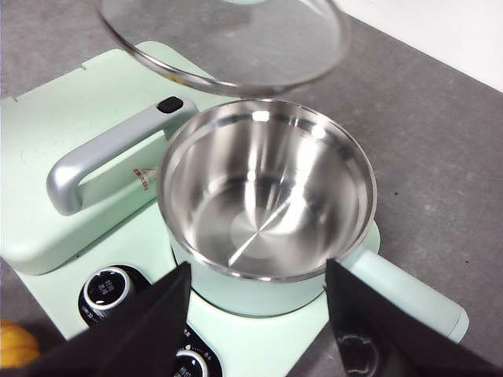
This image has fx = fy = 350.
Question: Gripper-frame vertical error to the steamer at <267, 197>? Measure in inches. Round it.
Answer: 2 inches down

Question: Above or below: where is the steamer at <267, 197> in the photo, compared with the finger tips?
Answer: above

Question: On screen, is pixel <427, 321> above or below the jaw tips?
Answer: below

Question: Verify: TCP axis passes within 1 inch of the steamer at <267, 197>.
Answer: no

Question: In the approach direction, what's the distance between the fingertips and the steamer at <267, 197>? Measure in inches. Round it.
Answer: about 8 inches

